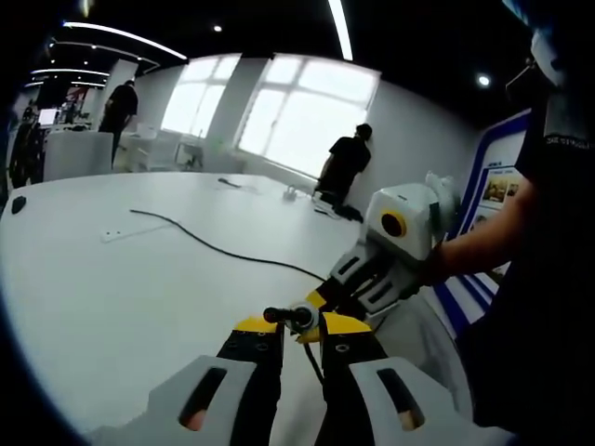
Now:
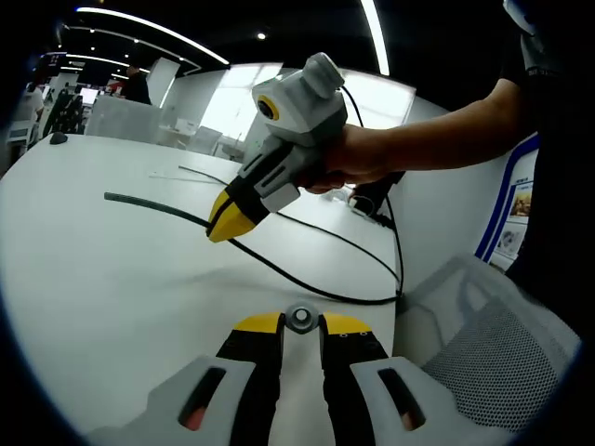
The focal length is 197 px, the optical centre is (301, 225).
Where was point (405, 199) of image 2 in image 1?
[373, 186]
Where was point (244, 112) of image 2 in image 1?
[204, 108]
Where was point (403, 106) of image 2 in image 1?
[368, 90]
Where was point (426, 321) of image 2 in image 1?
hidden
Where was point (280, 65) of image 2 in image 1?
[238, 56]
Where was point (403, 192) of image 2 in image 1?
[371, 179]
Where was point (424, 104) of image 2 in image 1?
[390, 87]
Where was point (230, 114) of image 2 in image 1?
[190, 112]
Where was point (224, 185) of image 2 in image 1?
[177, 225]
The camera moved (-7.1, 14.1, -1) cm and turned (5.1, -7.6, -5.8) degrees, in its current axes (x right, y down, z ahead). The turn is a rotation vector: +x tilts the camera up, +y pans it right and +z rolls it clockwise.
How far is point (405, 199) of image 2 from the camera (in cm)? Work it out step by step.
Same point in image 1: (373, 186)
Lens distortion: too large to triangulate
Estimated depth ~ 213.0 cm
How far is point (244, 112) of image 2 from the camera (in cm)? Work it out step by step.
Same point in image 1: (204, 108)
Lens distortion: too large to triangulate
Estimated depth ~ 334.3 cm
